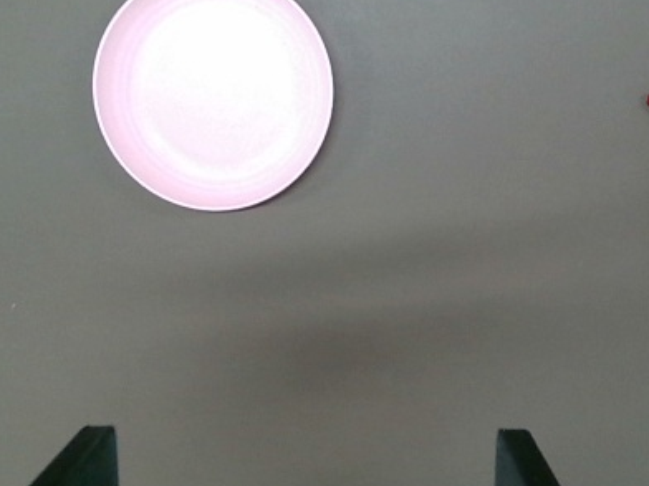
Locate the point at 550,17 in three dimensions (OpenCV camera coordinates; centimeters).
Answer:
(19.0, -19.0, 51.9)

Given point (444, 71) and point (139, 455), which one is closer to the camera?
point (444, 71)

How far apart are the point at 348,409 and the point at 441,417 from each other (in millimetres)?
85

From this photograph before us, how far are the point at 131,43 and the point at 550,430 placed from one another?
0.504 m

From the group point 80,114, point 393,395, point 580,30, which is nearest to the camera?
point 580,30

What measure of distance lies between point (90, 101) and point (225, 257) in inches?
7.01

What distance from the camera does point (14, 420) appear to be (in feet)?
2.022

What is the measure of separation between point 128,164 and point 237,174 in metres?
0.090

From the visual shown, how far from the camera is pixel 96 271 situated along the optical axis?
584 mm

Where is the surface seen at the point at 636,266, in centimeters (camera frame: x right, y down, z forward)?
(27.6, 2.1, 55.8)

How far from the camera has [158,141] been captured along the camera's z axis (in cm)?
54.6

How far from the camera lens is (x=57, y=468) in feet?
0.437

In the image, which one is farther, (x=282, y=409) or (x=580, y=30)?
(x=282, y=409)

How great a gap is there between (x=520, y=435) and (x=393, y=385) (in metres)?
0.452

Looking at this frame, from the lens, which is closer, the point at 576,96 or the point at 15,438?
the point at 576,96

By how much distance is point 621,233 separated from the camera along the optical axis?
0.553 meters

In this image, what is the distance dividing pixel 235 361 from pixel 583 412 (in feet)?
1.053

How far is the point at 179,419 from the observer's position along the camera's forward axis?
60.8 centimetres

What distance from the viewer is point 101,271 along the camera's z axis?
22.96 inches

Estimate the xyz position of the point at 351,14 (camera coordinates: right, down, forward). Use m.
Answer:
(0.023, -0.193, 0.527)

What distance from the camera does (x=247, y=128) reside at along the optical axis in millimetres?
544

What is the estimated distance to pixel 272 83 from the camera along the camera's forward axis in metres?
0.536

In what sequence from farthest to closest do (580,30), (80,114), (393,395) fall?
(393,395) → (80,114) → (580,30)
